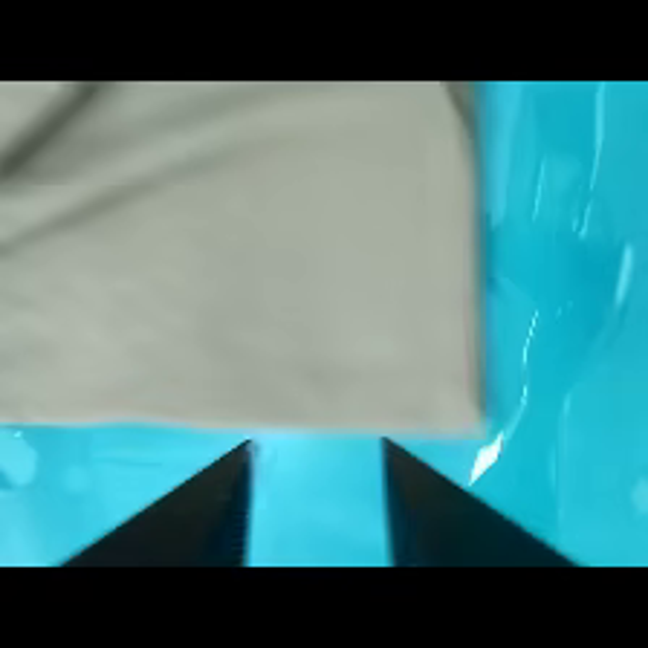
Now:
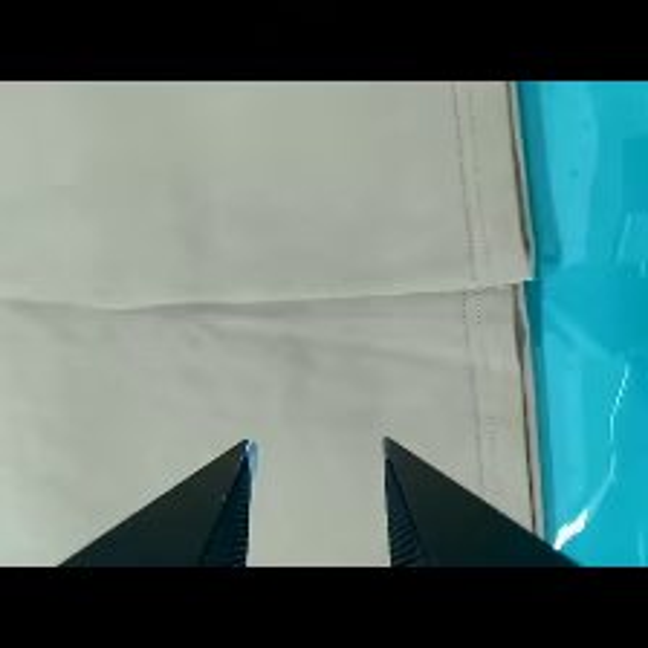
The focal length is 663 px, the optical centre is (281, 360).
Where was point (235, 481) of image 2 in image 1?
on the gripper
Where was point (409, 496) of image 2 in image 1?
on the gripper
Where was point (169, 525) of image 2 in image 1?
on the gripper
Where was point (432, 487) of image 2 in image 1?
on the gripper
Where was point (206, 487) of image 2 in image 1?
on the gripper
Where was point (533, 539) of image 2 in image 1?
on the gripper
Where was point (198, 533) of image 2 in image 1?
on the gripper
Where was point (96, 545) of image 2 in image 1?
on the gripper
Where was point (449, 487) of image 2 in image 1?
on the gripper
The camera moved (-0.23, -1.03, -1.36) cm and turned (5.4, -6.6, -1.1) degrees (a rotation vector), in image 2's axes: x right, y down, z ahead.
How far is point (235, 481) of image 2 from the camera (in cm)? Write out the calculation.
Same point in image 1: it moves with the camera, so can't triangulate
Depth ~ 14.3 cm
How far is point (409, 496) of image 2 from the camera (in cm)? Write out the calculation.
Same point in image 1: it moves with the camera, so can't triangulate
Depth ~ 13.2 cm
